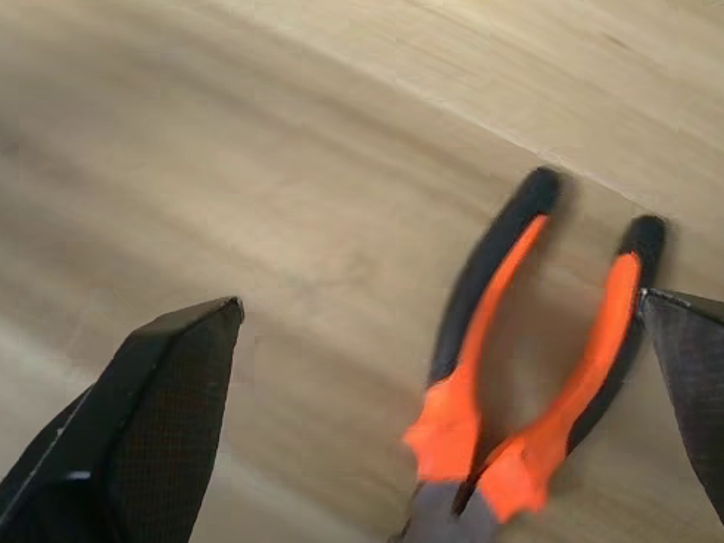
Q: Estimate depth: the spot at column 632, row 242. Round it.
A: 19 centimetres
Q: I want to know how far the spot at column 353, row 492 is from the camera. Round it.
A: 18 centimetres
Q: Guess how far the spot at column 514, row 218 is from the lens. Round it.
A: 19 centimetres
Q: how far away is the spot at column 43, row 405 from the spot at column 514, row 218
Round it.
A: 16 centimetres
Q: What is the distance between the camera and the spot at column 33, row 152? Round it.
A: 21 centimetres
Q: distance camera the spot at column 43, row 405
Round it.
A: 19 centimetres
